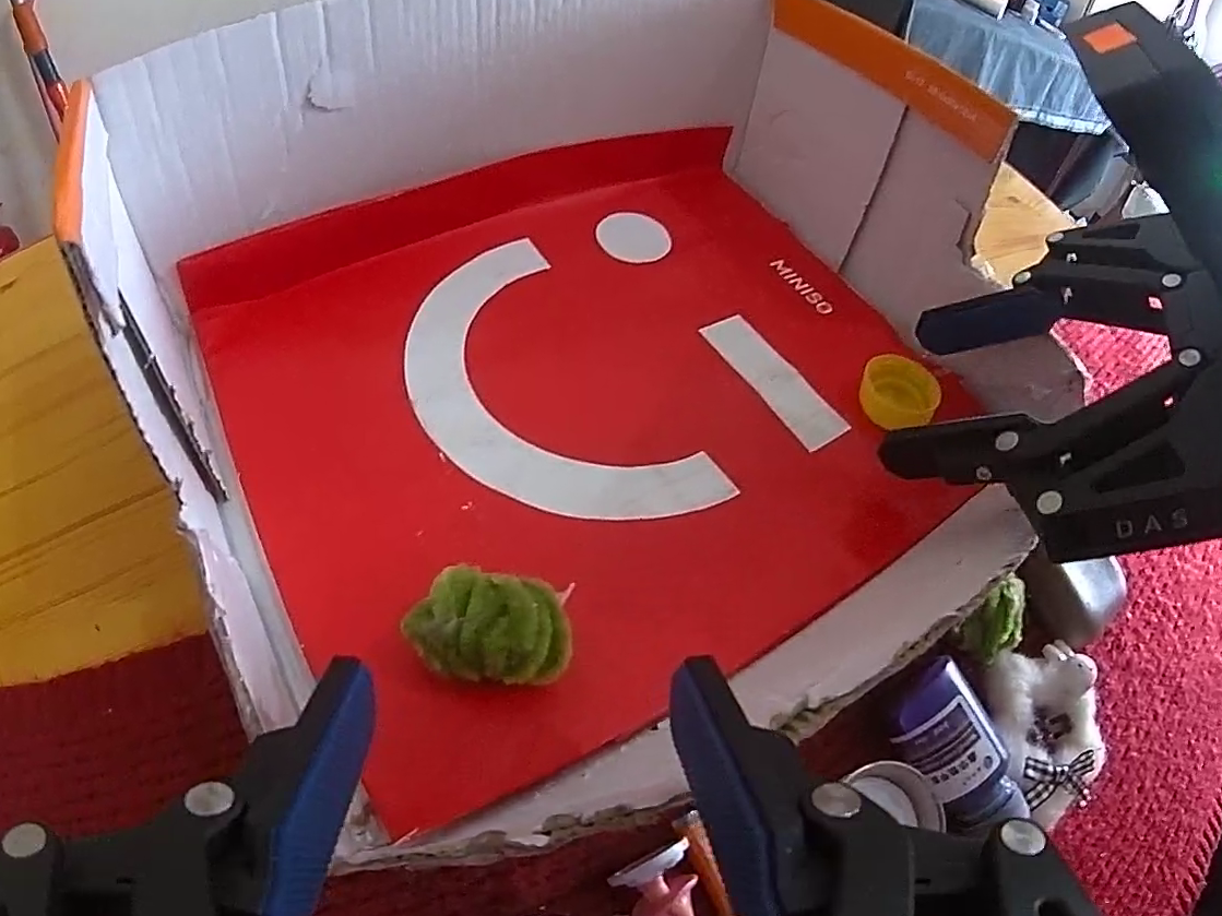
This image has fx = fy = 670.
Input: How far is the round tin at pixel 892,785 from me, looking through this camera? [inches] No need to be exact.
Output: Roughly 6 inches
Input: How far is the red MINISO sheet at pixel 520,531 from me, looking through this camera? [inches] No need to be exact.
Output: Roughly 7 inches
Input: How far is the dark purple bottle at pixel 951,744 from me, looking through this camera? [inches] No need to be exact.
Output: Roughly 5 inches
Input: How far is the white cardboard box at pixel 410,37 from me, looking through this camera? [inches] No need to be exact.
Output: Roughly 7 inches
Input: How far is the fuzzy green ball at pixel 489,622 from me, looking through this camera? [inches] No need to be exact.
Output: Roughly 6 inches
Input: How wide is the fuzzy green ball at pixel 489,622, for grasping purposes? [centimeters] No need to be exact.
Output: Roughly 3 centimeters
